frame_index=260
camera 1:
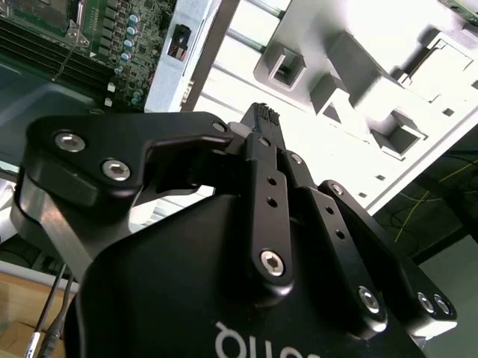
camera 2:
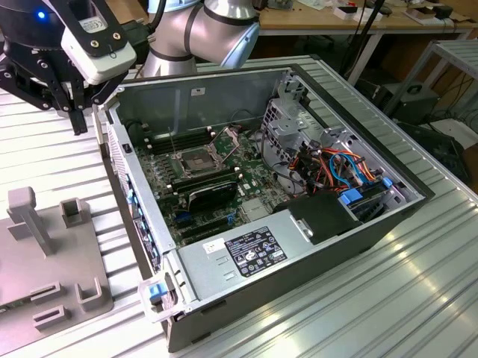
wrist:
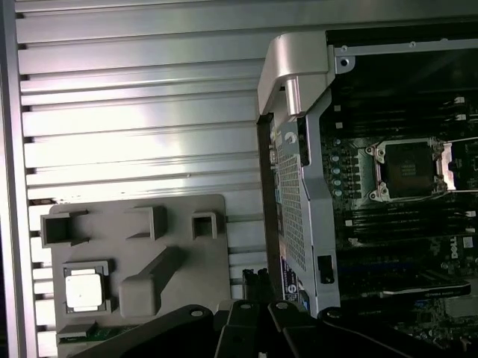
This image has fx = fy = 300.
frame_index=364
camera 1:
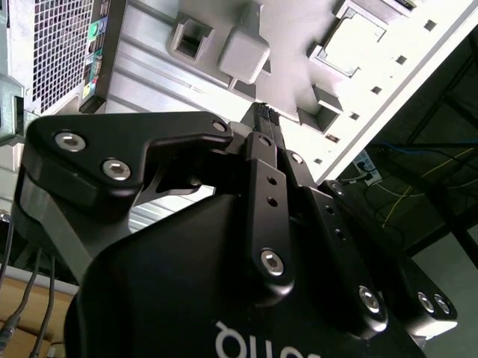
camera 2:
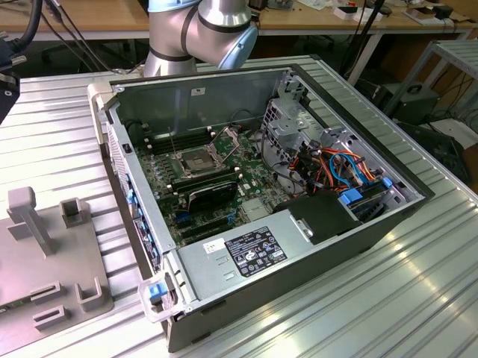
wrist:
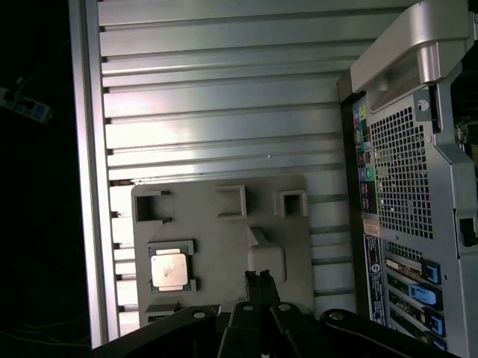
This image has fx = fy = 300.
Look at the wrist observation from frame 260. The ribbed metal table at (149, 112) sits 37 cm from the camera.
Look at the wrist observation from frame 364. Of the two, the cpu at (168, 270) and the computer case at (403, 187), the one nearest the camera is the computer case.
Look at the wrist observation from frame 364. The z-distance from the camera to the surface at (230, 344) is 8 cm.
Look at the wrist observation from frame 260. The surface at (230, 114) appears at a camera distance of 37 cm.
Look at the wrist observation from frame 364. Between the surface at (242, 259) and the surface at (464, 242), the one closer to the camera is the surface at (464, 242).
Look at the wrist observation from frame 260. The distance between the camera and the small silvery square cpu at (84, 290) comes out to 35 cm.
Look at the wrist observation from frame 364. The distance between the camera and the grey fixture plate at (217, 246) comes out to 37 cm.
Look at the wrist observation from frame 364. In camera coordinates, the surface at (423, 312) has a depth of 25 cm.
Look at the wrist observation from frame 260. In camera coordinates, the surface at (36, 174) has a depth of 37 cm.
